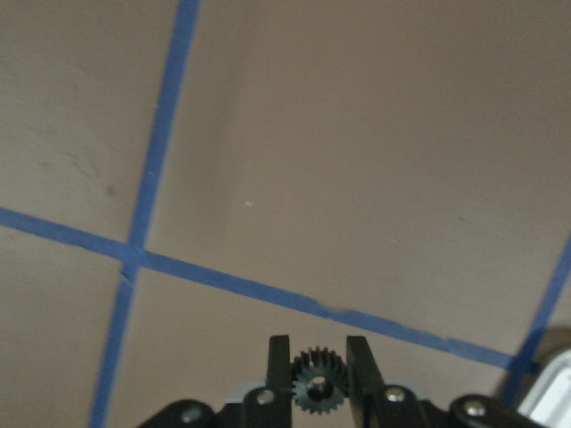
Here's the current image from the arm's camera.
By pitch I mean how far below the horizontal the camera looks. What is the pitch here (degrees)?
77
